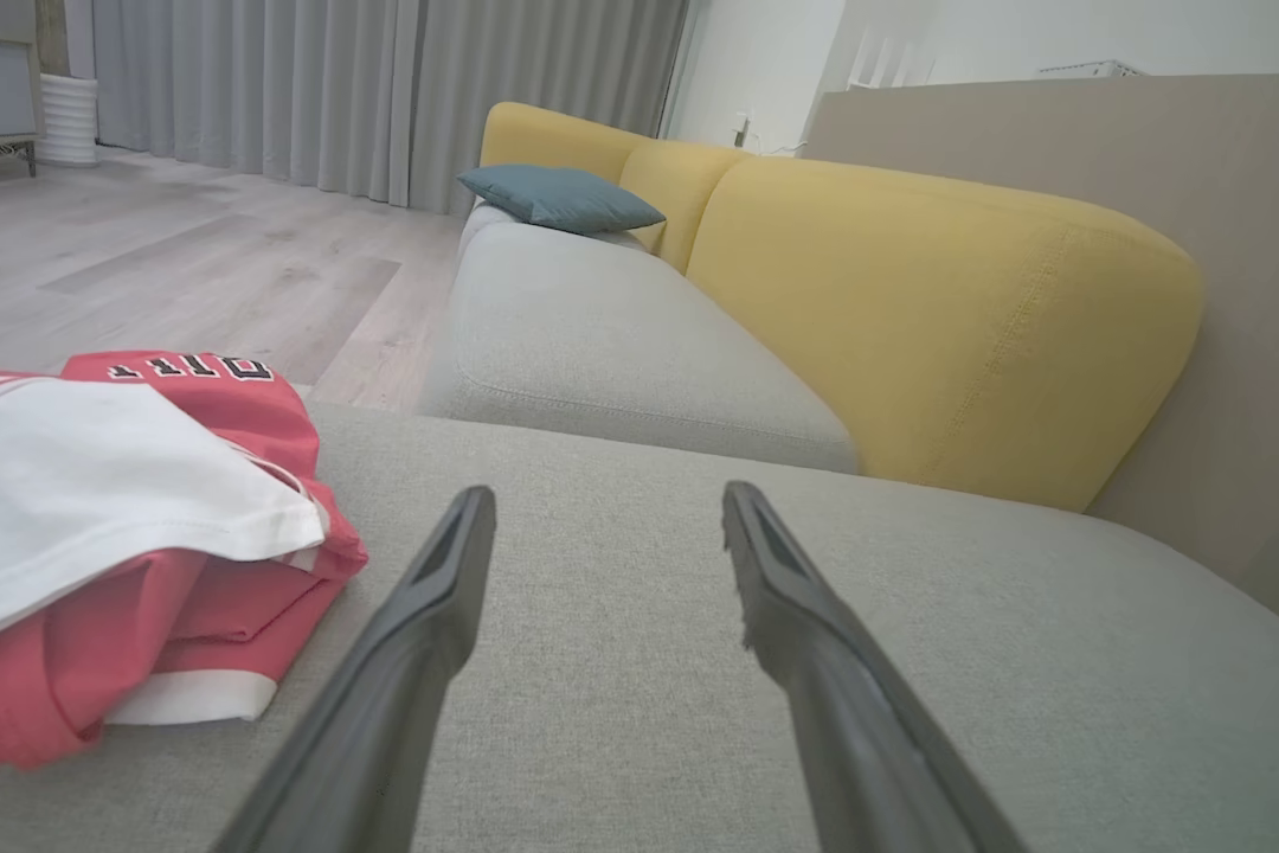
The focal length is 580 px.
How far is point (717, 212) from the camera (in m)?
1.50
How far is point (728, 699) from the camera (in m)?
0.27
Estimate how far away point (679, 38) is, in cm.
324.2
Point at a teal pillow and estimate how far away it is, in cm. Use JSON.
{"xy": [559, 197], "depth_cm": 163.8}
